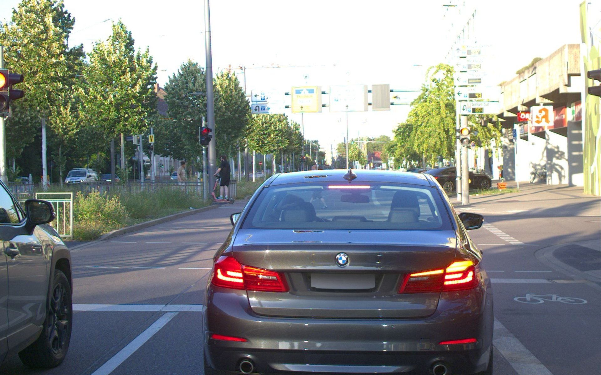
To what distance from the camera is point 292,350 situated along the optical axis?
20.0 ft

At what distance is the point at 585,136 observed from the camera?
5617 centimetres

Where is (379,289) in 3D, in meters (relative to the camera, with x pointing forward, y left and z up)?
(6.08, -0.46, -0.59)

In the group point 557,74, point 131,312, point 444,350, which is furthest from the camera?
point 557,74

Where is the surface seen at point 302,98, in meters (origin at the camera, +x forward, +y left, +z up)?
(78.90, -0.26, 6.23)

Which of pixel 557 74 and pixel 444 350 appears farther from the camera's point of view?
pixel 557 74

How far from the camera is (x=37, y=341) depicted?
7271 millimetres

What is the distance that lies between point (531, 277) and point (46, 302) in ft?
29.0

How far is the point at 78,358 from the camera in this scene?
8.40m

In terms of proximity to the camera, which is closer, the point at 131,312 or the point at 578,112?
the point at 131,312

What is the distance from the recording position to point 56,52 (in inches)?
1070

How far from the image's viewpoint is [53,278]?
755 centimetres

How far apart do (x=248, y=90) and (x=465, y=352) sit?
58539mm

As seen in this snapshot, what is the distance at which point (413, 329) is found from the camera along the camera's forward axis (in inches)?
236

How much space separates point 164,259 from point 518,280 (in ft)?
19.1

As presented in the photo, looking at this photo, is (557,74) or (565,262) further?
(557,74)

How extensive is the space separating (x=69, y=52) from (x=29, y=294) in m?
21.3

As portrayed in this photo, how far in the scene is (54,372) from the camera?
776 cm

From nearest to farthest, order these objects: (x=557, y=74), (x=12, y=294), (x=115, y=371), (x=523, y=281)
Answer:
(x=12, y=294)
(x=115, y=371)
(x=523, y=281)
(x=557, y=74)

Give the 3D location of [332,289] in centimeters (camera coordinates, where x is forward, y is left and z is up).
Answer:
(611, -19, -60)

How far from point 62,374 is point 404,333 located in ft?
9.84

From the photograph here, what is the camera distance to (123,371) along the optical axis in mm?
7884

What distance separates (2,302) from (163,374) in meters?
1.81
